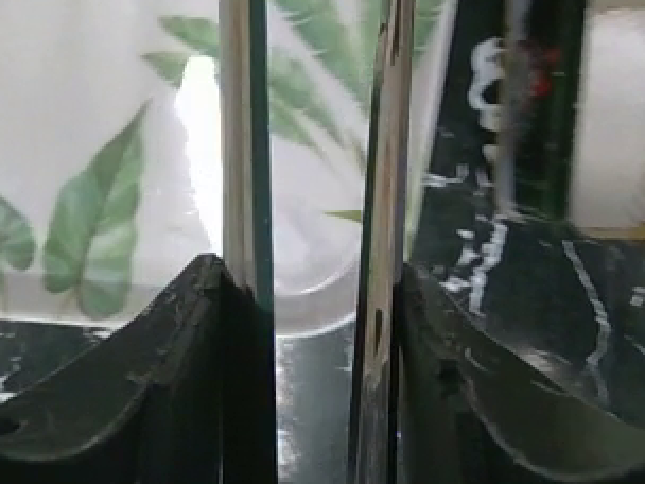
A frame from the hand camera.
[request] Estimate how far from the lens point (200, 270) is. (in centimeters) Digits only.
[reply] 13.0
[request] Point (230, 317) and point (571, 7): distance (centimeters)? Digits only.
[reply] 19.9
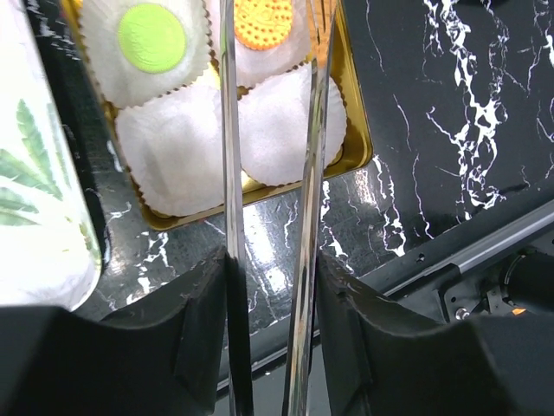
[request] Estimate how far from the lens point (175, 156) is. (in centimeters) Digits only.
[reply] 25.2
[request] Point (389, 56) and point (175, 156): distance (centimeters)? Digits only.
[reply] 20.2
